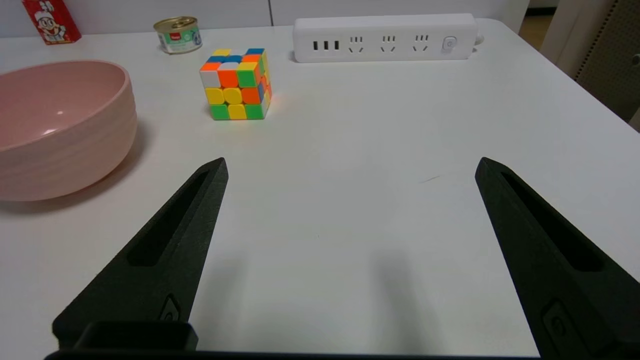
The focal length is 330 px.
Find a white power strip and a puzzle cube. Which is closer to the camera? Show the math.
White power strip: pixel (383, 38), depth ≈ 42.3 cm
Puzzle cube: pixel (235, 82), depth ≈ 32.0 cm
Depths: 32.0 < 42.3
Closer: puzzle cube
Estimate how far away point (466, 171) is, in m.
0.27
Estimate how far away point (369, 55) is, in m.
0.44
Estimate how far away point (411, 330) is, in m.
0.18
